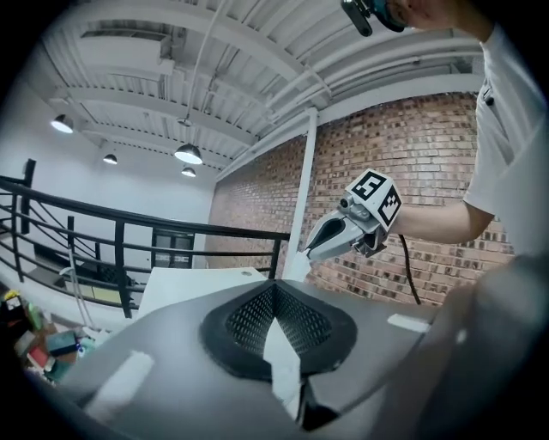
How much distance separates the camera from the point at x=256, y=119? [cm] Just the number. 221.3
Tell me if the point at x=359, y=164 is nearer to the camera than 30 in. No.
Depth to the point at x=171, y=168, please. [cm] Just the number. 414.5
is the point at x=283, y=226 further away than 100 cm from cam Yes.
